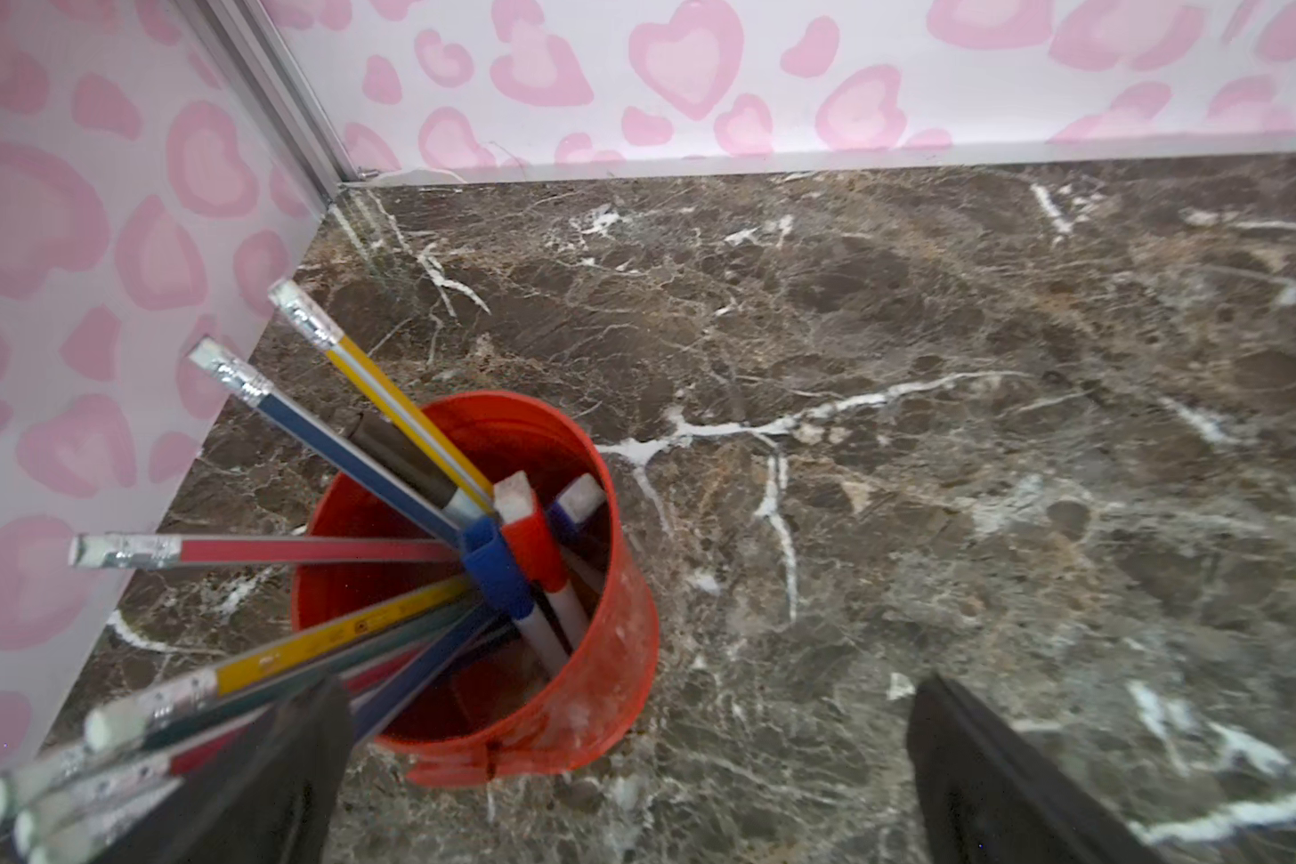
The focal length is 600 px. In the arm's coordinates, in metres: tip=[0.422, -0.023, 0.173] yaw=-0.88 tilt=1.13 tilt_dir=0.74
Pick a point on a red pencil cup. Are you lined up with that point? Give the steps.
Red pencil cup: at (585, 670)
Spot straight below the gripper: (669, 794)
Gap right in the image ≈ -0.015 m
Gap up in the image ≈ 0.018 m
Image right, in the arm's axes = (cos(yaw), sin(yaw)) = (cos(-0.88), sin(-0.88)) = (0.637, -0.771)
Image up, in the arm's axes = (-sin(yaw), cos(yaw)) = (0.771, 0.637)
Move = gap right * image right + gap up * image up = -0.015 * (0.637, -0.771) + 0.018 * (0.771, 0.637) = (0.004, 0.023) m
Target = tip + move = (0.422, -0.023) + (0.004, 0.023) = (0.426, 0.000) m
Distance to move = sqrt(0.004^2 + 0.023^2) = 0.023 m
Lined up (within 0.02 m)? 0.023 >= 0.02, so no
